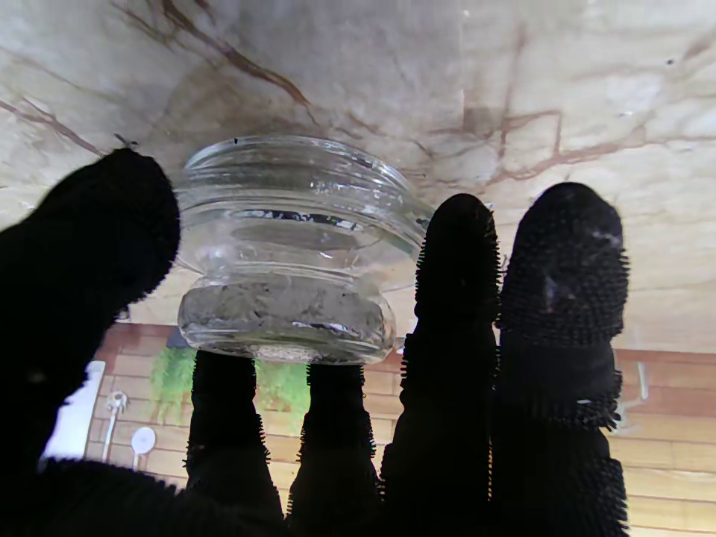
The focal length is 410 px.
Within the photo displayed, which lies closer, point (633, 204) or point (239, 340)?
point (239, 340)

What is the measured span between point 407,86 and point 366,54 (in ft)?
0.04

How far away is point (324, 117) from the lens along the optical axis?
0.312ft

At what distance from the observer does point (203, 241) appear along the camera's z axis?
0.10m

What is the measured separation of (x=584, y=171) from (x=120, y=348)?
58.9 centimetres

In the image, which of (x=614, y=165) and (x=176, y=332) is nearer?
(x=614, y=165)

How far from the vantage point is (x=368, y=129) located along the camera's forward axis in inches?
3.87

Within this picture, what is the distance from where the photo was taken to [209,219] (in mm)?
99

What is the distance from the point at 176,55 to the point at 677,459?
0.55m

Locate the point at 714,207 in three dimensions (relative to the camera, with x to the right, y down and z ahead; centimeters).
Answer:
(10.6, -1.8, 12.4)

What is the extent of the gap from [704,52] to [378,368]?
450 millimetres

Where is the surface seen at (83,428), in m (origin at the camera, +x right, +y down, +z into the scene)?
(-0.350, 0.204, 0.500)

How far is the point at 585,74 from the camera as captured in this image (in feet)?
0.26

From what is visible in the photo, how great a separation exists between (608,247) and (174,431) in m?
0.53

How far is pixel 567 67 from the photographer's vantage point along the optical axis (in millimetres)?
78

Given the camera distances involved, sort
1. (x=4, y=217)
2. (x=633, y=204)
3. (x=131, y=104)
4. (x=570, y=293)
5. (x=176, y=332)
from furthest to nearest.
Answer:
(x=176, y=332)
(x=4, y=217)
(x=633, y=204)
(x=131, y=104)
(x=570, y=293)

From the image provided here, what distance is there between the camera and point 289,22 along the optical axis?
7.1 cm

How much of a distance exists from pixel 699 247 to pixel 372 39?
0.494 feet

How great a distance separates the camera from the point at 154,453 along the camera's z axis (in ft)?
1.56

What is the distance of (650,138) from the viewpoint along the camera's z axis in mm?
96

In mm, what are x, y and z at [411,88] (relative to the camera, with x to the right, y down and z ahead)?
(11, -37, 85)

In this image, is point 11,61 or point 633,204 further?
point 633,204

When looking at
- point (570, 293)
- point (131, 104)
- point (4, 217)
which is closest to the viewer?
point (570, 293)
